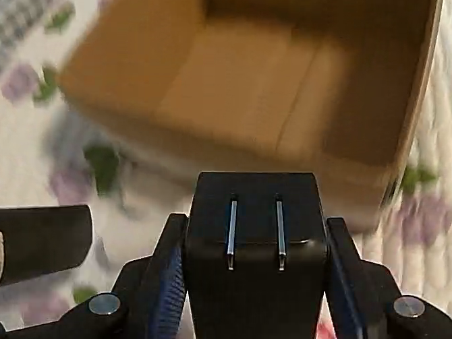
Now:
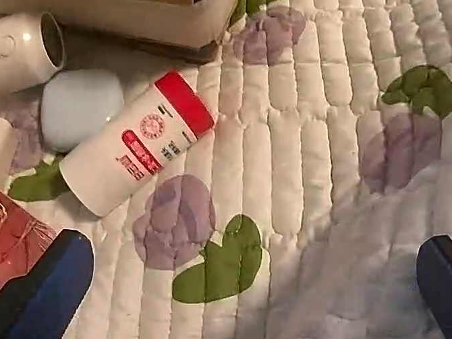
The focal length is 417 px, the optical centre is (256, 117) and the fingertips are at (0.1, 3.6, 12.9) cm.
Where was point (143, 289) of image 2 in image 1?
out of view
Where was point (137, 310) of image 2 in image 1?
out of view
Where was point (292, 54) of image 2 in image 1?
[443, 240]
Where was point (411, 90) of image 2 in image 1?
out of view
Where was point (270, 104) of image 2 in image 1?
[426, 282]
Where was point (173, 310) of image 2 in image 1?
out of view
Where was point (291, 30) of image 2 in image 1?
[443, 218]
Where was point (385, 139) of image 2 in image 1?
out of view
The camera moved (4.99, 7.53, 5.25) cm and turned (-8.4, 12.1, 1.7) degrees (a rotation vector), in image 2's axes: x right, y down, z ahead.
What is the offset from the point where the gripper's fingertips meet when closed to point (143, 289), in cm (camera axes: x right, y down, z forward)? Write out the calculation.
Match in image 1: out of view, so can't triangulate
Estimated depth ≈ 17.1 cm
Right of the camera ≈ -5.1 cm
Down from the camera ≈ 7.7 cm
Offset = (right, down, depth) - fingertips = (-5.1, 7.7, 17.1) - (0.1, 3.6, 12.9) = (-5.2, 4.1, 4.2) cm
Would the fingertips close on that exact spot? no
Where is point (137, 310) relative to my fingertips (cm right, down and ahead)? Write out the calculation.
Match in image 1: out of view, so can't triangulate
Estimated depth ≈ 16.6 cm
Right of the camera ≈ -5.3 cm
Down from the camera ≈ 8.6 cm
Offset = (right, down, depth) - fingertips = (-5.3, 8.6, 16.6) - (0.1, 3.6, 12.9) = (-5.4, 5.0, 3.7) cm
Would the fingertips close on that exact spot? no
